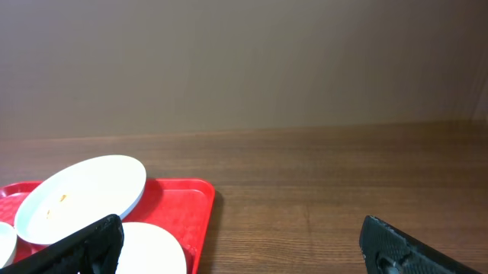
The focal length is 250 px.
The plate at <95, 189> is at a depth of 416 mm.
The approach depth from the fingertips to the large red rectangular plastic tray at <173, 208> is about 223 mm.
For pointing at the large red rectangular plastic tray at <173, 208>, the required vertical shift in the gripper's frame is down.
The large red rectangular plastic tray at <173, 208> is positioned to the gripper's left.
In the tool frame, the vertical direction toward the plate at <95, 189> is down.
